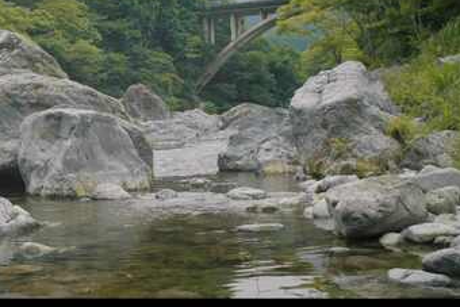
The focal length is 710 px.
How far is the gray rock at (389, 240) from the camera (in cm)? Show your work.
Edges: (378, 241), (403, 239)
Actual span: about 22.5 cm
Span in the image = sqrt((403 - 378)^2 + (241 - 239)^2) = 25 px
Depth = focal length * actual span / span in the image = 710 * 22.5 / 25 = 639.0 cm
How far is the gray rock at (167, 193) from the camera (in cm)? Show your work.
Edges: (154, 195), (178, 193)
Actual span: about 38.6 cm
Span in the image = sqrt((178 - 154)^2 + (195 - 193)^2) = 24 px
Depth = focal length * actual span / span in the image = 710 * 38.6 / 24 = 1141.9 cm
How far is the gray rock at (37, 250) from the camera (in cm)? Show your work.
Edges: (17, 249), (57, 249)
Actual span: about 37.8 cm
Span in the image = 57 - 17 = 40 px
Depth = focal length * actual span / span in the image = 710 * 37.8 / 40 = 670.9 cm
